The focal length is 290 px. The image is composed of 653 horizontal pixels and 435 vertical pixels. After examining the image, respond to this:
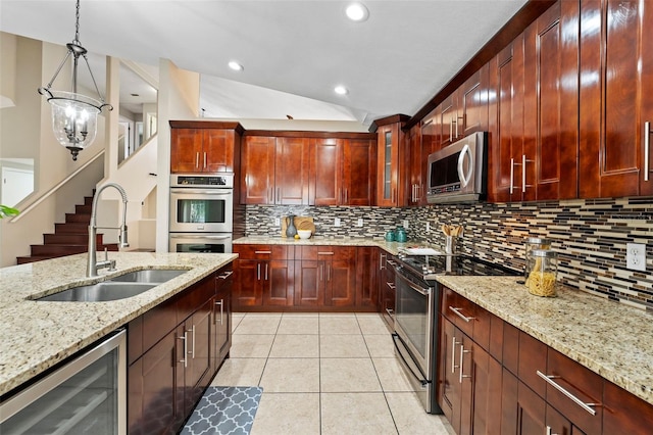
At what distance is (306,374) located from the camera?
2.35 meters

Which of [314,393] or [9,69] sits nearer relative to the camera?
[314,393]

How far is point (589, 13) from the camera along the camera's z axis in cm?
117

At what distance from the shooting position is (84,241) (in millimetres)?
4555

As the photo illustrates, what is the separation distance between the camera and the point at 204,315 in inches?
76.5

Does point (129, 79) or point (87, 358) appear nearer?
point (87, 358)

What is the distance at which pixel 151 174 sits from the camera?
5.95 m

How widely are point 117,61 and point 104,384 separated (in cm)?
556

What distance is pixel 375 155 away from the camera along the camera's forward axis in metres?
4.07

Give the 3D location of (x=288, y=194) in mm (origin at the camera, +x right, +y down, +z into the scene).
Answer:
(-532, -319, 4047)

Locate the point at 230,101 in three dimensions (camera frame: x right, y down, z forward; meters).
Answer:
(-1.70, -2.04, 5.12)

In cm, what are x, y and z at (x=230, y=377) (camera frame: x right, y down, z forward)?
(-77, 127, 231)

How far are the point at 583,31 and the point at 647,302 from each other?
3.80 ft

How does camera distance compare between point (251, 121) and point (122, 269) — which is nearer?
point (122, 269)

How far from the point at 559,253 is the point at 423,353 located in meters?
1.03

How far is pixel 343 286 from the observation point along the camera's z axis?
378 centimetres

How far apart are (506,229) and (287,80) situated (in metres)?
2.60

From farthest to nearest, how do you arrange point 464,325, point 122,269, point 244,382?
1. point 244,382
2. point 122,269
3. point 464,325

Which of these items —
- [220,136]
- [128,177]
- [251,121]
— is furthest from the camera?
[128,177]

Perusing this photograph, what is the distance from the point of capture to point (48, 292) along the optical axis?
4.54 ft

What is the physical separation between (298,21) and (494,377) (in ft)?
8.22

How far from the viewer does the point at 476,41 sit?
79.7 inches

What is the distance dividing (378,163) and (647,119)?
9.97 feet
